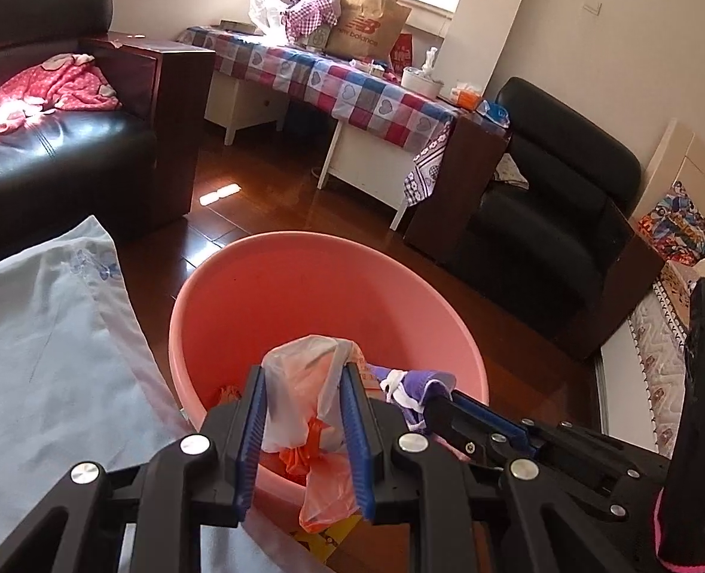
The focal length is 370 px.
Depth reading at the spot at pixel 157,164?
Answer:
Approx. 0.83 metres
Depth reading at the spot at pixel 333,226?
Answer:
Approx. 1.33 metres
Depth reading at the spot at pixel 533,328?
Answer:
Approx. 1.30 metres
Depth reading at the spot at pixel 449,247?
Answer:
Approx. 1.30 metres
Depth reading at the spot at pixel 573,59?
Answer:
Approx. 1.30 metres
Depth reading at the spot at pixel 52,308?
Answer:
Approx. 0.20 metres
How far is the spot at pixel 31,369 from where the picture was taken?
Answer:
Approx. 0.17 metres
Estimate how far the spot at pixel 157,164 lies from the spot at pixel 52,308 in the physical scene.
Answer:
Approx. 0.77 metres
